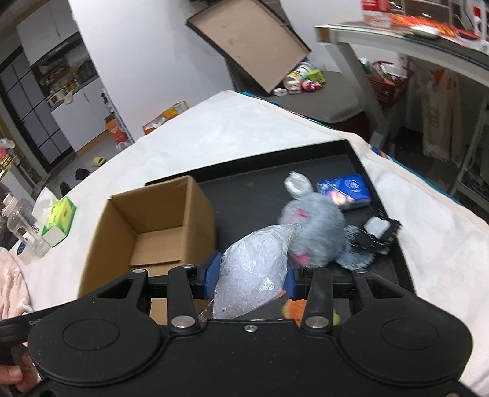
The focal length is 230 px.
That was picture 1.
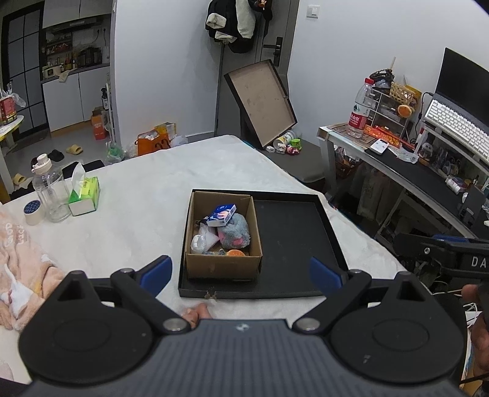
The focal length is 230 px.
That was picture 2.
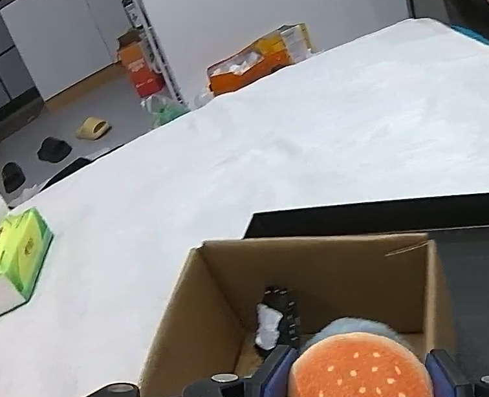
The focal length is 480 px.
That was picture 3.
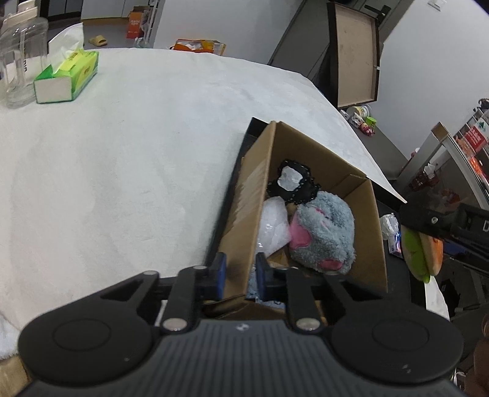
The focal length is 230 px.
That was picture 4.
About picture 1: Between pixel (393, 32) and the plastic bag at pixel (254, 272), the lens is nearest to the plastic bag at pixel (254, 272).
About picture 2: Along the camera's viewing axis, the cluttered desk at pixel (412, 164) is 24.3 inches out.
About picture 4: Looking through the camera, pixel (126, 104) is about 13.0 inches away.
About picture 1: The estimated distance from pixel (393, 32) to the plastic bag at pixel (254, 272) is 16.4 inches.
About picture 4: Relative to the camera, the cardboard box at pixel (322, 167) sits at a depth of 10.8 inches.
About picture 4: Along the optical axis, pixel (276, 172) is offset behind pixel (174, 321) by 9.2 inches.
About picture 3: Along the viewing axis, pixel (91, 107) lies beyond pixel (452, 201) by 82.2 inches.
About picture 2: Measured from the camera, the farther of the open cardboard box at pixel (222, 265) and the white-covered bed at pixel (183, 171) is the white-covered bed.
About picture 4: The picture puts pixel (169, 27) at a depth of 41.4 inches.
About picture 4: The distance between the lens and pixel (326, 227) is 8.8 inches.
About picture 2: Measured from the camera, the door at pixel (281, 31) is 44.3 inches away.
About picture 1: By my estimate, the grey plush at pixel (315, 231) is 9.4 inches from the camera.
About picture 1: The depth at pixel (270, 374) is 1.5 inches.
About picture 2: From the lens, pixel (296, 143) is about 45.1 inches away.
